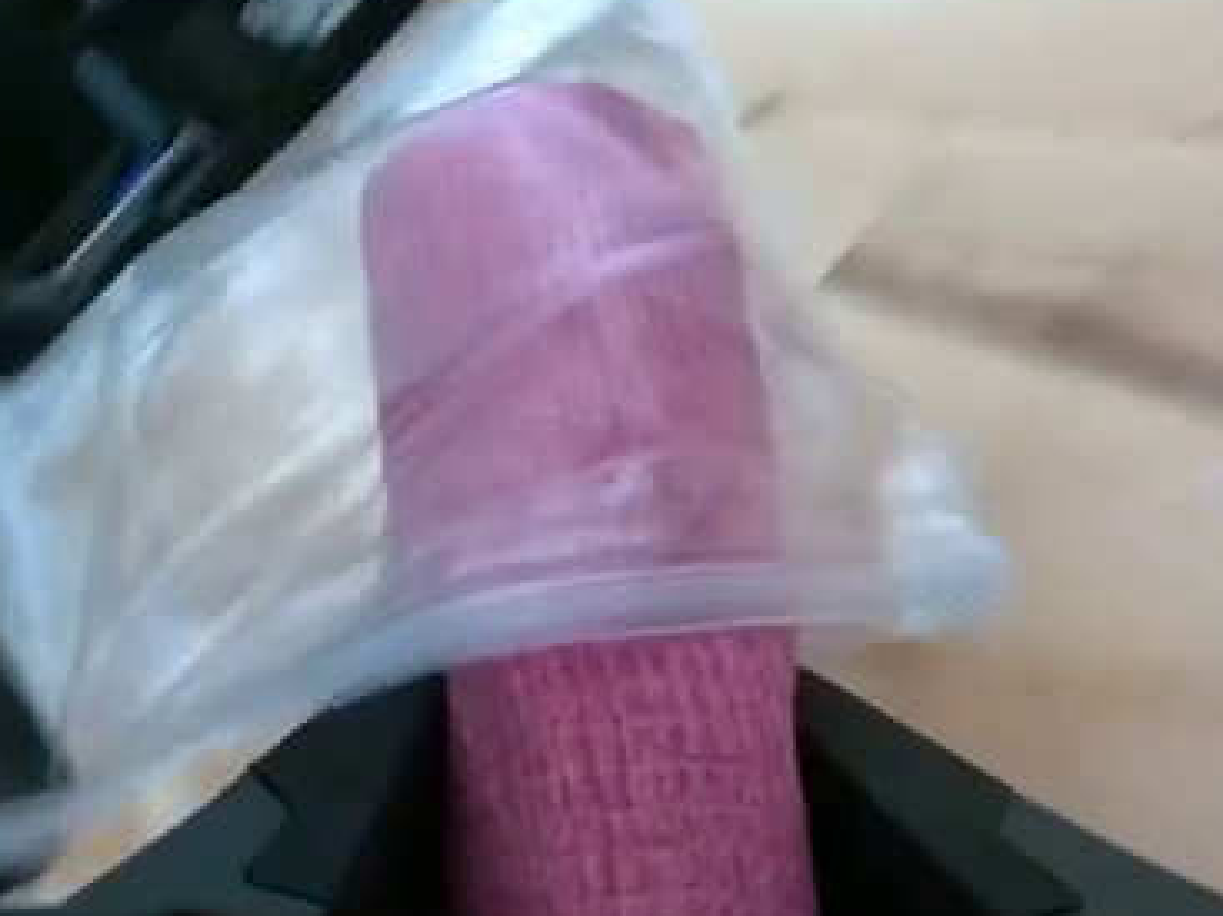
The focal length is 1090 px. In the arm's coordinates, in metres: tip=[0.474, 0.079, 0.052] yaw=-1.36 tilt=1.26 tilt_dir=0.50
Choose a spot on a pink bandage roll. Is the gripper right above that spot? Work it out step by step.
Pink bandage roll: pixel (574, 364)
Spot straight below the gripper: (603, 683)
Gap right in the picture: about 0.020 m, ignoring height (the point only appears left of the landing spot because of the viewpoint)
Gap up in the picture: about 0.007 m
Picture right, in the arm's axes = (cos(yaw), sin(yaw)) = (cos(-1.36), sin(-1.36)) = (0.209, -0.978)
Picture up, in the arm's axes = (-sin(yaw), cos(yaw)) = (0.978, 0.209)
Move = gap right * picture right + gap up * picture up = 0.020 * (0.209, -0.978) + 0.007 * (0.978, 0.209) = (0.011, -0.018) m
Goal = tip + move = (0.474, 0.079) + (0.011, -0.018) = (0.485, 0.061) m
Length of the move = sqrt(0.011^2 + (-0.018)^2) = 0.021 m
Lined up (within 0.02 m)? 0.021 >= 0.02, so no
